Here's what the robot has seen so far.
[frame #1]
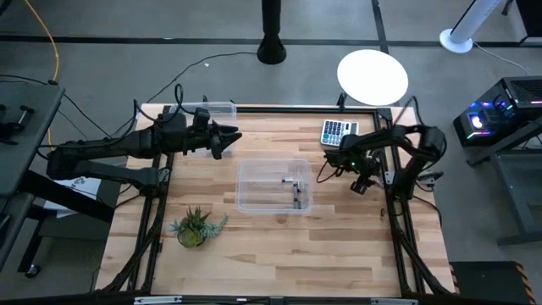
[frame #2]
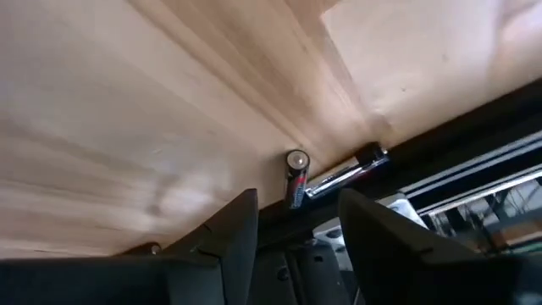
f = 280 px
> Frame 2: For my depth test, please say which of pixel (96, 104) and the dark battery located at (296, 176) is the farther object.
It would be the dark battery located at (296, 176).
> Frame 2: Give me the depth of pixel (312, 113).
The camera is 102 millimetres from pixel (312, 113).
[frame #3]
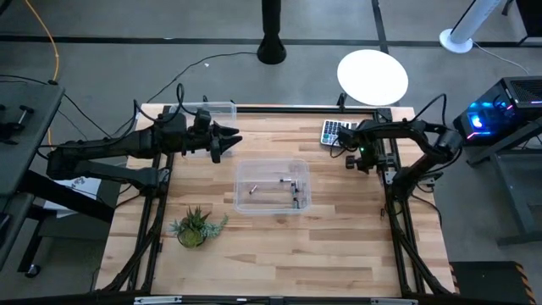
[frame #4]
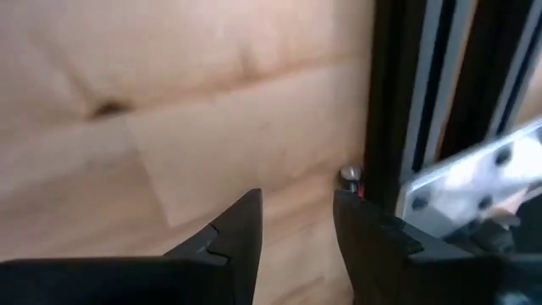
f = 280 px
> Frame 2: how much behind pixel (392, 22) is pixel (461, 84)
Just about 31 millimetres.
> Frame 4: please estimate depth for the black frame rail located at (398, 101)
I'd say 102 millimetres.
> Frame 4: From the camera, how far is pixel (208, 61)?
The camera is 78 millimetres from pixel (208, 61).
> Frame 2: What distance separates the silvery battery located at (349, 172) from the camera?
132 millimetres.
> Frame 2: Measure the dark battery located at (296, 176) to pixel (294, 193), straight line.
About 13 millimetres, straight-line.
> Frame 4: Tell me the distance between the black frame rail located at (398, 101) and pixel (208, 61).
69 millimetres or so.
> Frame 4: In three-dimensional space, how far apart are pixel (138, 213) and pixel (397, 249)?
About 77 millimetres apart.
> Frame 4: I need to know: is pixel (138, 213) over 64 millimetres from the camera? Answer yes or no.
Yes.
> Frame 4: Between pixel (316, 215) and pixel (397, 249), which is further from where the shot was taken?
I'd go with pixel (316, 215).
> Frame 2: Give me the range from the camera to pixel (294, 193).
Depth: 133 millimetres.
